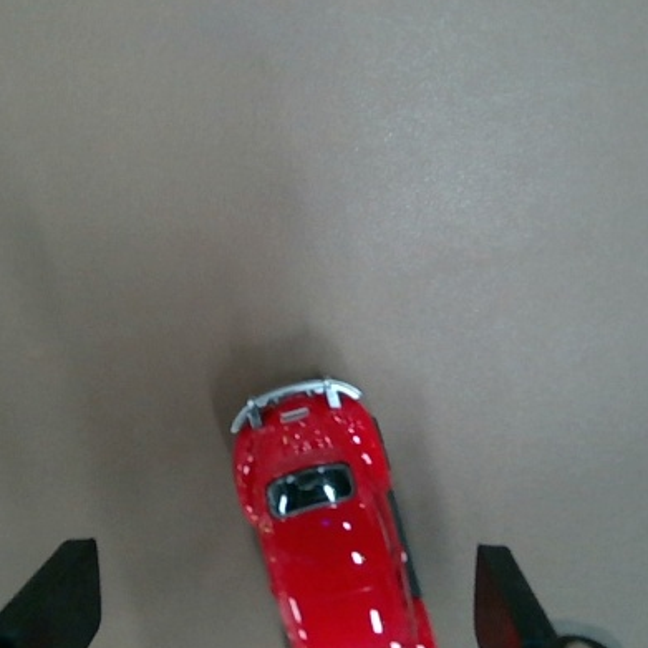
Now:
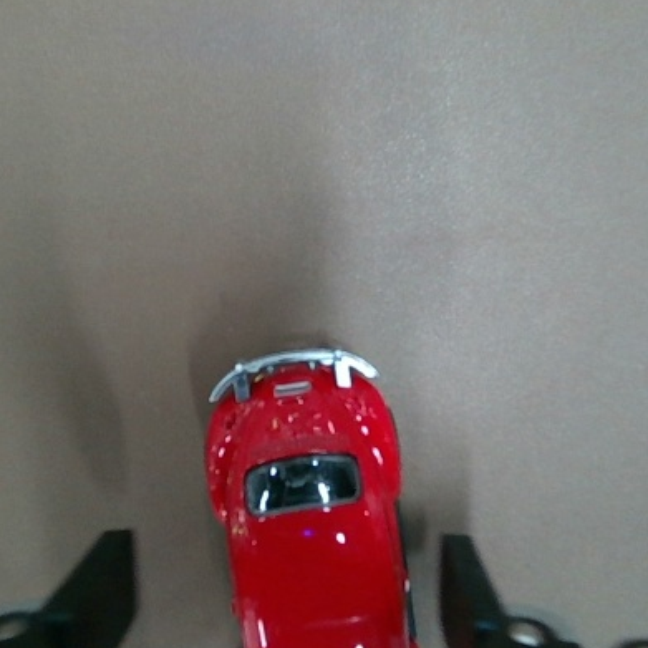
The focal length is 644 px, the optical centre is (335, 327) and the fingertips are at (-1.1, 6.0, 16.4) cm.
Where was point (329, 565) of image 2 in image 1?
[340, 548]
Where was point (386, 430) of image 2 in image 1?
[373, 438]
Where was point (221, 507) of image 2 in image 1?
[250, 513]
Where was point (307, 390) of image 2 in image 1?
[306, 414]
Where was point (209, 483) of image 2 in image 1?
[239, 494]
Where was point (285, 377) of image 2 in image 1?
[288, 405]
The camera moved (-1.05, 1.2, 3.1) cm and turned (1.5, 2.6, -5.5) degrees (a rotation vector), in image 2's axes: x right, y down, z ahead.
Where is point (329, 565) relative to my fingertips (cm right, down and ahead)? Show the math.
Same point in image 1: (340, 548)
Lens distortion: small
Without the rotation = (340, 548) rotated by (-1.5, -2.6, 5.5) degrees = (288, 565)
Disparity in x = 288 - 329 = -41 px
Pixels from centre = 288 - 335 = -47 px
Depth = (focal length * move right - pixels from centre * move ahead) / disparity = (644 * (-1.05) - (-47) * 3.1) / (-41) = (-676.2 - (-145.7)) / (-41) = -530.5 / (-41) = 12.9 cm
Right of the camera = (x - centre x) * depth / focal length = (329 - 335) * 12.9 / 644 = -0.1 cm
Down from the camera = (y - centre y) * depth / focal length = (565 - 327) * 12.9 / 644 = 4.8 cm
From the fingertips = (right, down, depth) - fingertips = (-0.1, 4.8, 12.9) - (-1.1, 6.0, 16.4) = (1.0, -1.2, -3.5) cm
Is that point where the fingertips would close? maybe
